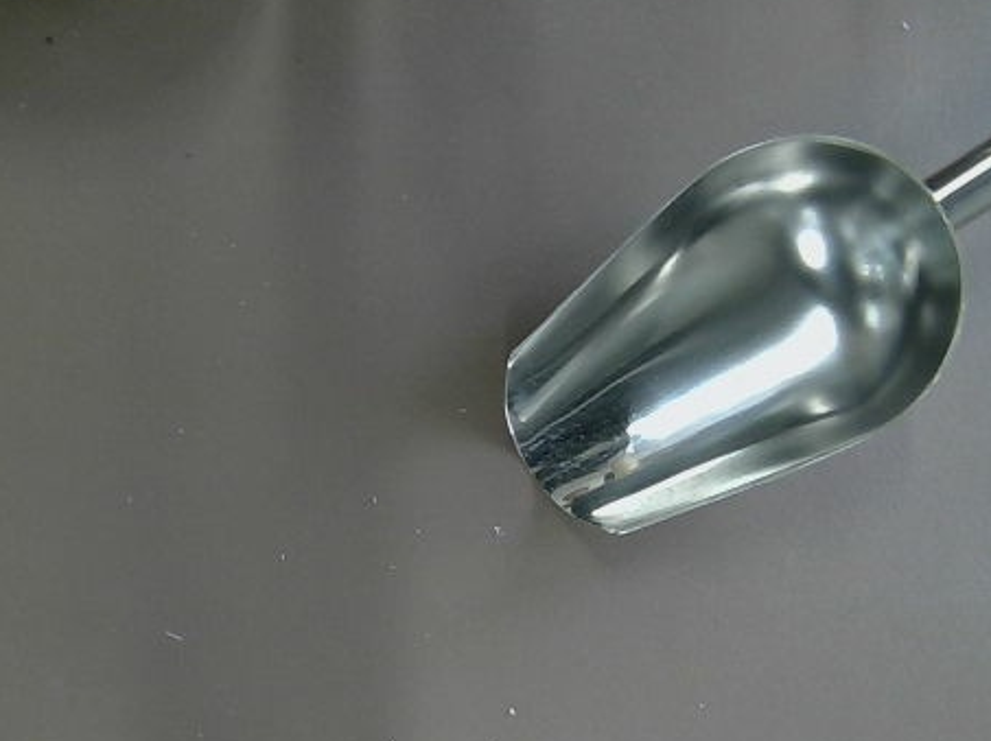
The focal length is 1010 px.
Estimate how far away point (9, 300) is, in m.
0.357
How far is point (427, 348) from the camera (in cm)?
35.3
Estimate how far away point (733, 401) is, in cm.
32.6
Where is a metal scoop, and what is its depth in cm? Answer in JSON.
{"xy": [777, 315], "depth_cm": 32.3}
